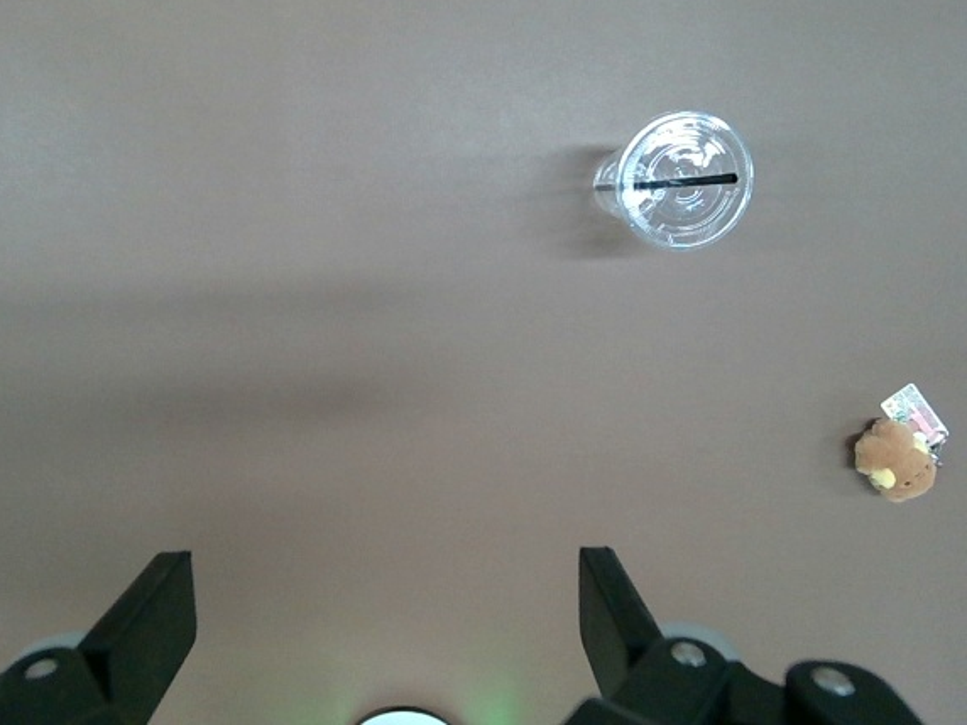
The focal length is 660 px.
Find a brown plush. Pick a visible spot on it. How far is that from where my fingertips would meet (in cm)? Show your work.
Where the fingertips would meet: pixel (387, 560), depth ≈ 16.4 cm
Brown plush: pixel (896, 463), depth ≈ 62.9 cm
Forward = object depth - fingertip depth = 62.9 - 16.4 = 46.5 cm
Right of the fingertips ≈ 46.4 cm
Down from the fingertips ≈ 7.8 cm
Total distance = √(forward² + right² + down²) = √(46.5² + 46.4² + 7.8²) = 66.2 cm
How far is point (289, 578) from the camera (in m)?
0.686
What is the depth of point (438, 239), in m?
0.614
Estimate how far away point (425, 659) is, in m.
0.702
